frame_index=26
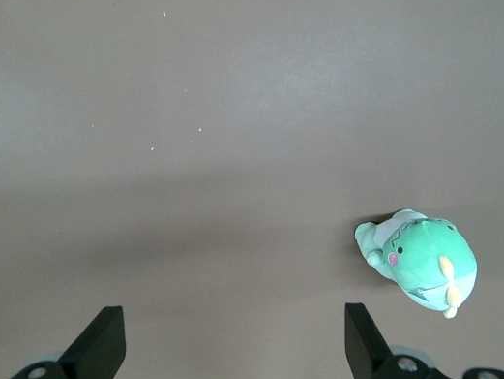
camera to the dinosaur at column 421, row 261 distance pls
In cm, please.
43.5 centimeters
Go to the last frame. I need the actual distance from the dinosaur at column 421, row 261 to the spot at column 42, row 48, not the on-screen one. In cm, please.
60.7 centimeters
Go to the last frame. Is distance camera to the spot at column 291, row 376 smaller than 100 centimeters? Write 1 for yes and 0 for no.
1
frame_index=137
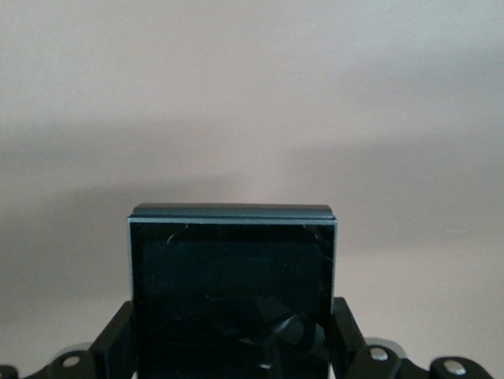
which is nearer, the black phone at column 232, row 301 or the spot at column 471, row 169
The black phone at column 232, row 301
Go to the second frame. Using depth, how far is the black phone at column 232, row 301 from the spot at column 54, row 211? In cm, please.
20.4 centimeters
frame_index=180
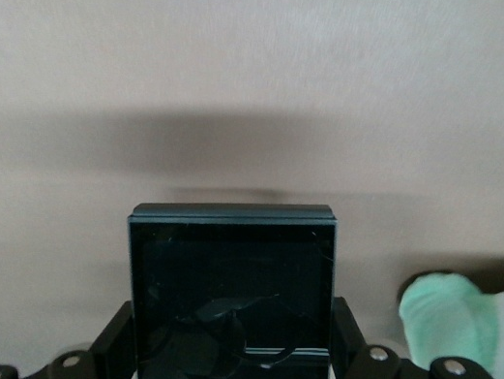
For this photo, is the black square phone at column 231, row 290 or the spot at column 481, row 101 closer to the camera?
The black square phone at column 231, row 290
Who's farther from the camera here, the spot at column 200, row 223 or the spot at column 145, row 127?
The spot at column 145, row 127
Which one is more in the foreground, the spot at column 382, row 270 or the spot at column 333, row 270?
The spot at column 333, row 270
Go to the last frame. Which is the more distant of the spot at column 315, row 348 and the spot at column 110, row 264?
The spot at column 110, row 264
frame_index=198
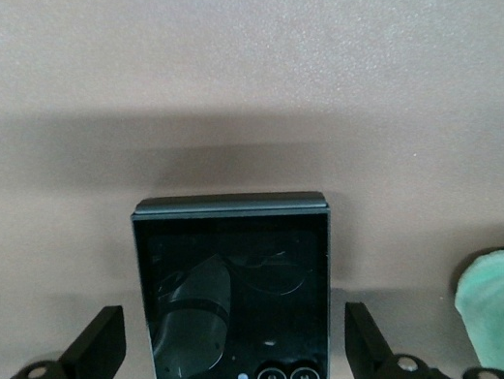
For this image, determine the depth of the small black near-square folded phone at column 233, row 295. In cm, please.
13.5 centimeters
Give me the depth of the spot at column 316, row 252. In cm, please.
13.0 centimeters
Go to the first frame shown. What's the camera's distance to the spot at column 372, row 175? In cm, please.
59.1 centimeters
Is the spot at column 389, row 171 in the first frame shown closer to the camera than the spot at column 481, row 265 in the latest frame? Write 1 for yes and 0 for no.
0
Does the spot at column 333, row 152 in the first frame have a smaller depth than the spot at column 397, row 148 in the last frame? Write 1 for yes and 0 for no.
0
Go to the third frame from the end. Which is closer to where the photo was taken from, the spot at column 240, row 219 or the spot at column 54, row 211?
The spot at column 240, row 219
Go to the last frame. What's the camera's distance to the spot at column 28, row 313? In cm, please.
16.1 centimeters
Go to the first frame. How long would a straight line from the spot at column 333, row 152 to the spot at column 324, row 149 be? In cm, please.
1.6 centimeters
